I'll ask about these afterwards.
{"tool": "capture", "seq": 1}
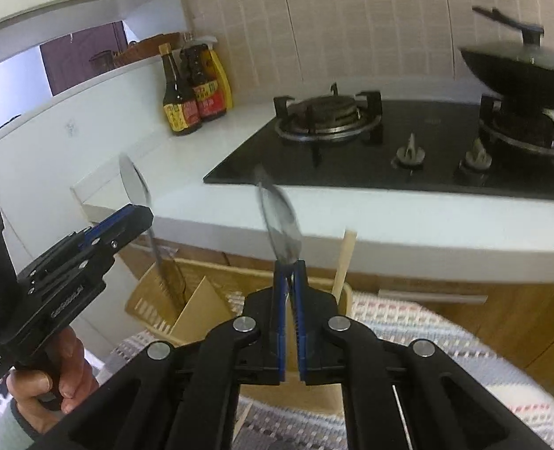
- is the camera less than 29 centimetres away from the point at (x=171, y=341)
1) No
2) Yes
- 2) Yes
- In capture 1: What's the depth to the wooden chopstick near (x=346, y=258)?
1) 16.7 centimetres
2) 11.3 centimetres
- 1) 16.7 centimetres
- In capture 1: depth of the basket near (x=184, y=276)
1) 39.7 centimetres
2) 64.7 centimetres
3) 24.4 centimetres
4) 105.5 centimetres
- 3) 24.4 centimetres
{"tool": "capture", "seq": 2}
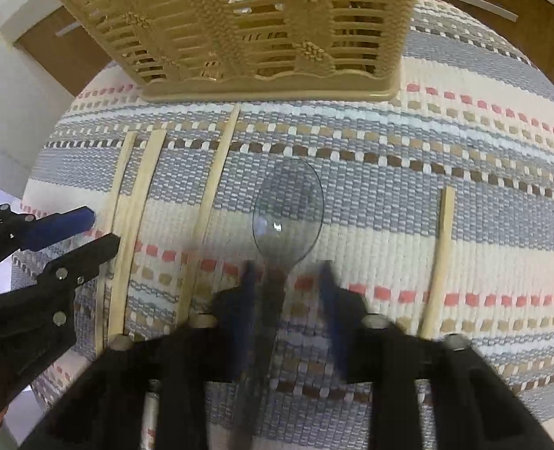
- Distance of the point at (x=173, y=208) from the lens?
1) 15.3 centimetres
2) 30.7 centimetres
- 1) 15.3 centimetres
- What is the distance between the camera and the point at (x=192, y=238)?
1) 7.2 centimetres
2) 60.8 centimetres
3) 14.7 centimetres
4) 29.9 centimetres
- 3) 14.7 centimetres
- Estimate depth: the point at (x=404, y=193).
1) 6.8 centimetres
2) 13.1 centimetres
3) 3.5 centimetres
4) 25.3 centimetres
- 2) 13.1 centimetres
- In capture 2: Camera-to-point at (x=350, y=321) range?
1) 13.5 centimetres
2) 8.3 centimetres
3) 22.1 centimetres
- 2) 8.3 centimetres
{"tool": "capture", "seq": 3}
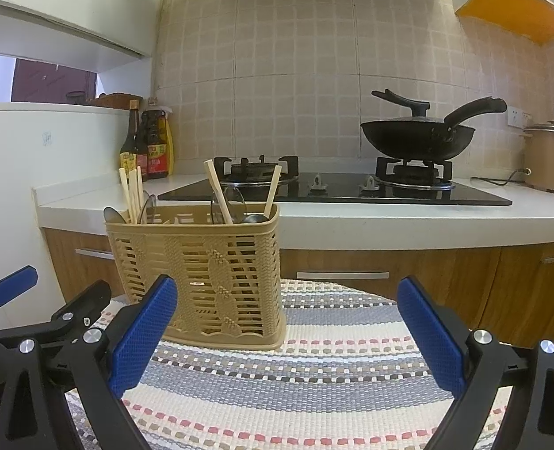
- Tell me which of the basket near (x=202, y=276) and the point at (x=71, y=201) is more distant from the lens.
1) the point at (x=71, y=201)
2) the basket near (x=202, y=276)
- 1) the point at (x=71, y=201)
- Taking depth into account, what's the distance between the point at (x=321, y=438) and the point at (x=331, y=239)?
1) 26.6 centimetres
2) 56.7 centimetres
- 1) 26.6 centimetres
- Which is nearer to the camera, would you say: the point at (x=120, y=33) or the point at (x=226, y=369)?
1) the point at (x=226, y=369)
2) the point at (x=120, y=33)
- 1) the point at (x=226, y=369)
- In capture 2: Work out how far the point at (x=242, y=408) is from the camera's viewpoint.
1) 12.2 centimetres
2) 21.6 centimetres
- 1) 12.2 centimetres
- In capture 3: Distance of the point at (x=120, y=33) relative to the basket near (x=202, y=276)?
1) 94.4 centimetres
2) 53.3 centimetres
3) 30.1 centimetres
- 1) 94.4 centimetres
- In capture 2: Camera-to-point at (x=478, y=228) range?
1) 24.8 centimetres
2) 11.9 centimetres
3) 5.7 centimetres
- 2) 11.9 centimetres
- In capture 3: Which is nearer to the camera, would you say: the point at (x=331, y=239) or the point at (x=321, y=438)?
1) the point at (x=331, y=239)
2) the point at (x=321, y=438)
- 2) the point at (x=321, y=438)
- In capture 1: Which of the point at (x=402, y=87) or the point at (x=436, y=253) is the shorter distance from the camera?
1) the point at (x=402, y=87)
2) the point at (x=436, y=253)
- 2) the point at (x=436, y=253)
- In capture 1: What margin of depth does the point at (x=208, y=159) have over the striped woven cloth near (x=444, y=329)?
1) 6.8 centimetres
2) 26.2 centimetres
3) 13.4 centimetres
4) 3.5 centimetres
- 2) 26.2 centimetres
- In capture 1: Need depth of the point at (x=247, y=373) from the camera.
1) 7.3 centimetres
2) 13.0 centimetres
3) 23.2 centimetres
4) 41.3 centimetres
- 1) 7.3 centimetres
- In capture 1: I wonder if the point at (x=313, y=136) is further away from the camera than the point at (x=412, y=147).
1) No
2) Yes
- 2) Yes
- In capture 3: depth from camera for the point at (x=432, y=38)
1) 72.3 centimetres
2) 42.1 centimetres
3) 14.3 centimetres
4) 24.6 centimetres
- 1) 72.3 centimetres
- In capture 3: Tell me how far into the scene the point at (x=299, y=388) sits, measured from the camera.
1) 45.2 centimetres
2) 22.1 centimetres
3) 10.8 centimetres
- 2) 22.1 centimetres
